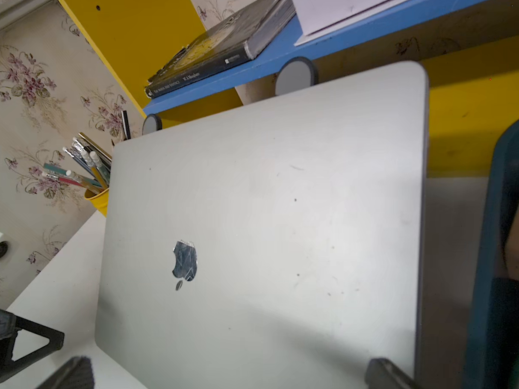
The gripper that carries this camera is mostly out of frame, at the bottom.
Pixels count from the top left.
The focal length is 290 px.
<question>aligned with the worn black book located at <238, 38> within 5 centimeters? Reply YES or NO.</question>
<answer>NO</answer>
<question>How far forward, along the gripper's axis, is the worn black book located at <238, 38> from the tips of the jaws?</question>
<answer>Approximately 28 centimeters</answer>
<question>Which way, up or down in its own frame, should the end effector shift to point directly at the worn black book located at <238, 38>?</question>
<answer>Up</answer>
